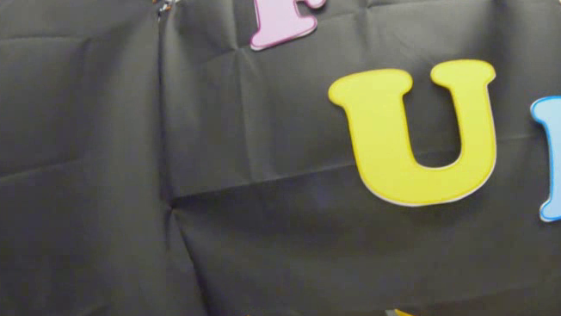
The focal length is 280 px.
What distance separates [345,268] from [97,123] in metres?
0.794

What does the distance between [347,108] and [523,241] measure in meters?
0.547

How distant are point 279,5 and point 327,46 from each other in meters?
0.264

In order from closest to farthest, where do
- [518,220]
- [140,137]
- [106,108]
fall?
[518,220], [106,108], [140,137]

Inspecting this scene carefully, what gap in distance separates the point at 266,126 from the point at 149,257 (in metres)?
0.516

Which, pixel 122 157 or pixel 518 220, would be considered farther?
pixel 122 157

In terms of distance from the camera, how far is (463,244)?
0.475m

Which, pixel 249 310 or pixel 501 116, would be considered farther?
pixel 249 310

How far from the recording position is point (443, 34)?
0.517m

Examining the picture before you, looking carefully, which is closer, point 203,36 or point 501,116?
point 501,116

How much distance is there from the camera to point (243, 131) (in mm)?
721

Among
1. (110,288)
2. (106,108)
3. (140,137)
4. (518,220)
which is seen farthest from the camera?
(140,137)

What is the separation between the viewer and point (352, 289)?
573 millimetres

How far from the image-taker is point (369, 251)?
561 millimetres

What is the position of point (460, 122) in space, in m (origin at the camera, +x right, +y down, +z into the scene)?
(0.377, -0.100, 0.492)

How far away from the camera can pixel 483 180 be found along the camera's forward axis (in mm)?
463

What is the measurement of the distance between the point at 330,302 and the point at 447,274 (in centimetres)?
30.5

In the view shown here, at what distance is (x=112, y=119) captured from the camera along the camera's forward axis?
693 mm

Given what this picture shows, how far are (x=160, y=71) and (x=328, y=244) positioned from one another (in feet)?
2.780

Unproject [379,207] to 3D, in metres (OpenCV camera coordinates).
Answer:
(0.213, 0.121, 0.559)

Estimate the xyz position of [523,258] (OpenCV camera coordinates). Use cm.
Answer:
(55.5, 24.2, 40.4)

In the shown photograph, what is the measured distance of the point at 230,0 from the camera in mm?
794

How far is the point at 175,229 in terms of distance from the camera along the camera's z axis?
76.4cm
